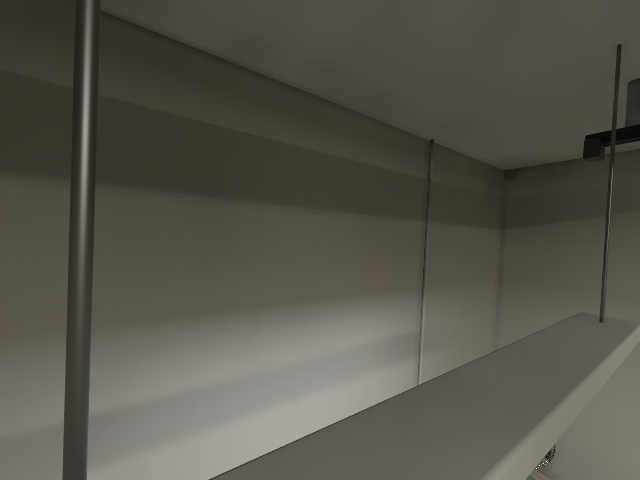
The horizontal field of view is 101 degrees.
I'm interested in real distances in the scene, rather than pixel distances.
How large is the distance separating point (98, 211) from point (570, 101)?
4.944 ft

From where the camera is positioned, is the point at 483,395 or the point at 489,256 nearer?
the point at 483,395

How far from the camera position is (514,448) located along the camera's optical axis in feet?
0.808

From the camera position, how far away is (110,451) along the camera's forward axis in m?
0.671

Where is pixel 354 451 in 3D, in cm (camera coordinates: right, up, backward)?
(3.1, -18.8, -23.4)

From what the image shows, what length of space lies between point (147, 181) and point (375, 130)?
0.883 metres

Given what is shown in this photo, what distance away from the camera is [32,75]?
0.569m

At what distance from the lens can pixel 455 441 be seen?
0.824ft

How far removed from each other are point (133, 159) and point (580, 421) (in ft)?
8.013

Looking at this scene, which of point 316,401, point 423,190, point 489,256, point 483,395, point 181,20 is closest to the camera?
point 483,395

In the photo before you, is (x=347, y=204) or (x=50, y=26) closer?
(x=50, y=26)

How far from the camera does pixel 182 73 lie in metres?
0.726

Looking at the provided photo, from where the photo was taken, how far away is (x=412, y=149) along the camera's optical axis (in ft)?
4.204

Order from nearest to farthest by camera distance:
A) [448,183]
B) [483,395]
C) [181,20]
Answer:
[483,395] → [181,20] → [448,183]

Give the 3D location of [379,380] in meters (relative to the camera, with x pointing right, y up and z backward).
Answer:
(0.274, -0.647, -1.217)

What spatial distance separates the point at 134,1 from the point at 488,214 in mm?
1941

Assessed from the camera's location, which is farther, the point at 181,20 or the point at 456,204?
the point at 456,204

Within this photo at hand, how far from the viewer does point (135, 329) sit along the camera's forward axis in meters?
0.690

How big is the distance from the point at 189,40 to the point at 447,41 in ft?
2.233

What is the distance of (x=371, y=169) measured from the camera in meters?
1.135

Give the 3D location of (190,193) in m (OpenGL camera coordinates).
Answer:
(-0.367, 0.132, -0.749)

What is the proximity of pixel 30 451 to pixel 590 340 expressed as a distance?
123.1 centimetres

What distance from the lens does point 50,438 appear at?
608mm
